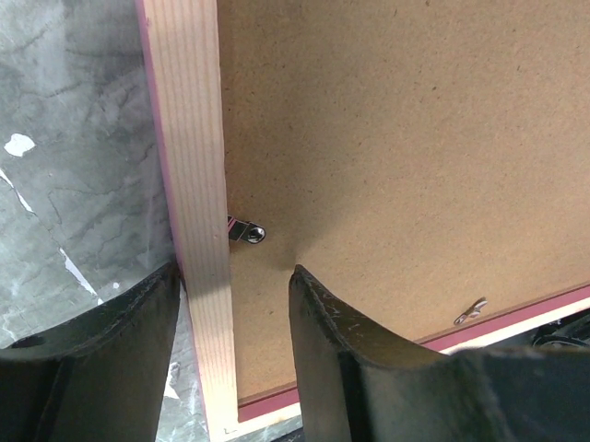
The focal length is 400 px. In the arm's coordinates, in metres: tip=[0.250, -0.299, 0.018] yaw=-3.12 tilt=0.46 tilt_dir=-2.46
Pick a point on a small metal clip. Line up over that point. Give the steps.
Small metal clip: pixel (246, 232)
Where the gripper would land: (232, 269)
Error right in the image ≈ 0.005 m
Error up in the image ≈ 0.017 m
Image right, in the arm's axes = (cos(yaw), sin(yaw)) = (cos(-3.12), sin(-3.12)) = (-1.000, -0.022)
Image up, in the arm's axes = (-sin(yaw), cos(yaw)) = (0.022, -1.000)
Move = error right × image right + error up × image up = 0.005 × (-1.000, -0.022) + 0.017 × (0.022, -1.000) = (-0.005, -0.017) m
Goal = tip + move = (0.250, -0.299) + (-0.005, -0.017) = (0.245, -0.316) m
Length of the move = √((-0.005)² + (-0.017)²) = 0.018 m
Lined up to begin with (within 0.02 m)? 0.018 < 0.02, so yes
